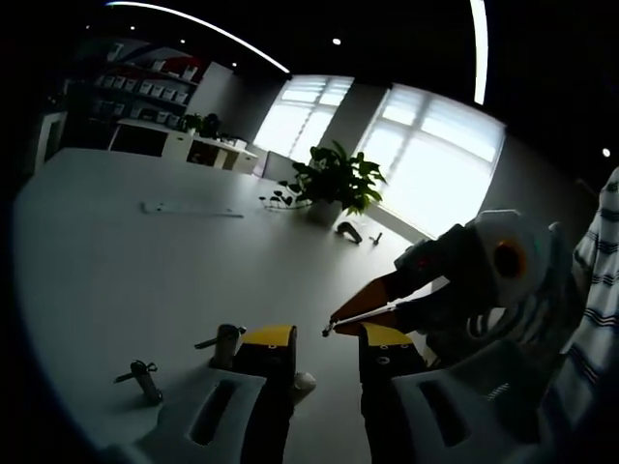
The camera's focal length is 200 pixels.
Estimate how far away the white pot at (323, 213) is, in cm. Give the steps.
True span ≈ 12.7 cm
Opposite edges: (310, 207), (338, 216)
Span in pixels = sqrt((338 - 310)^2 + (216 - 207)^2) = 29 px
Distance = focal length * true span / span in pixels = 200 * 12.7 / 29 = 87.6 cm
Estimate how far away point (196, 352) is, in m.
0.160
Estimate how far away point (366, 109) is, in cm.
248.2
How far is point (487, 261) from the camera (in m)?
0.111
